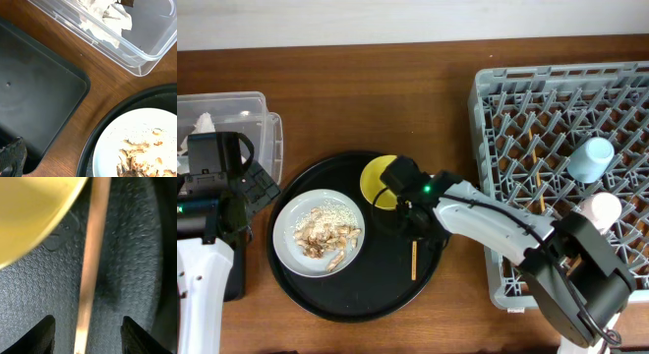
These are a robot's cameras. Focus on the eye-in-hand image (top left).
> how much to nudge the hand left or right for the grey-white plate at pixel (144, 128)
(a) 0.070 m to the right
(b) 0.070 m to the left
a
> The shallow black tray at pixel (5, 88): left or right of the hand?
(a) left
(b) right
a
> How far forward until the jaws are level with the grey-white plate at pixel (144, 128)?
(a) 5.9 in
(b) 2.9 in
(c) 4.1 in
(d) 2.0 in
a
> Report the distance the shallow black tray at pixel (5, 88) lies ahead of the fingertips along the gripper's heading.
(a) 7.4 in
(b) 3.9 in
a
